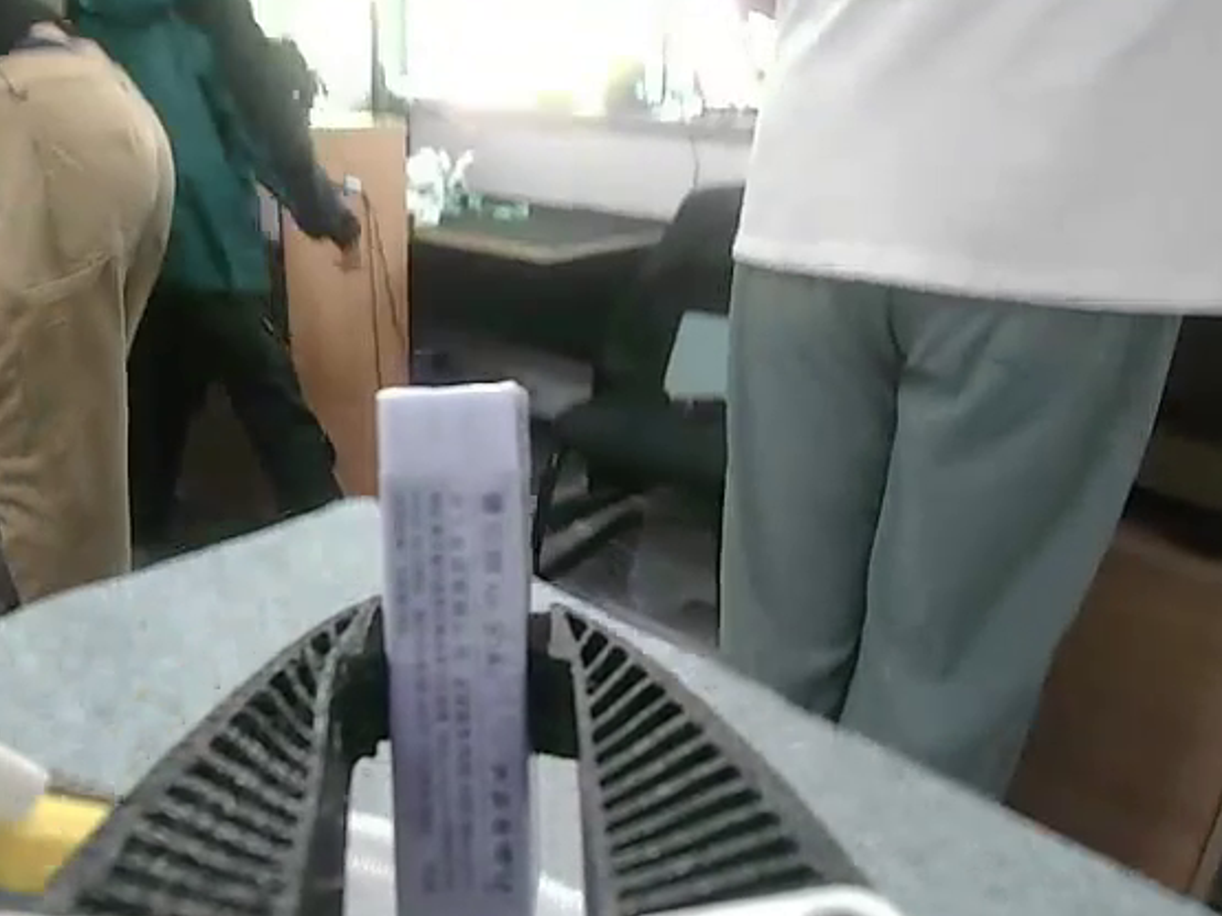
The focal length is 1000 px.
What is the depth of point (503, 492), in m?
0.121
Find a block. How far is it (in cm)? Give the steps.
Location: (459, 767)
Endpoints: (385, 656), (526, 653)
Apparent span = sqrt((526 - 385)^2 + (656 - 653)^2) = 141 px
True span ≈ 1.7 cm
Distance from the camera = focal length * true span / apparent span = 1000 * 1.7 / 141 = 12.1 cm
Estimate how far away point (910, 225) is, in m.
0.689
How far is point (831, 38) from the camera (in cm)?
70.1
